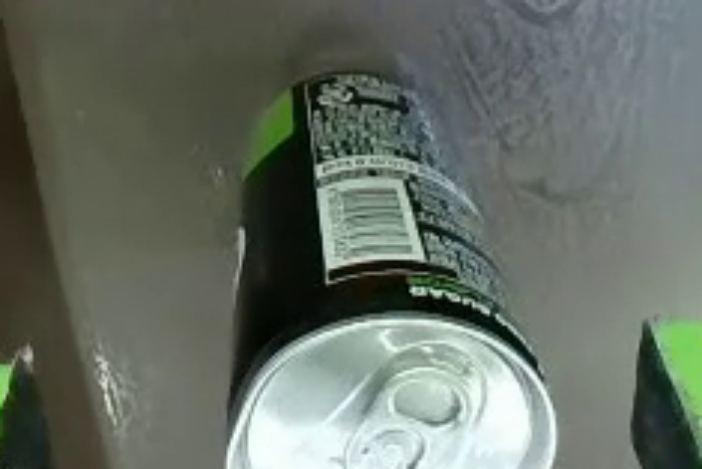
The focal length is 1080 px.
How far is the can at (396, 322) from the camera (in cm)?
17.3
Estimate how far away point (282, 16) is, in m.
0.259
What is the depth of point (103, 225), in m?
0.276
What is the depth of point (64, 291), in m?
0.283
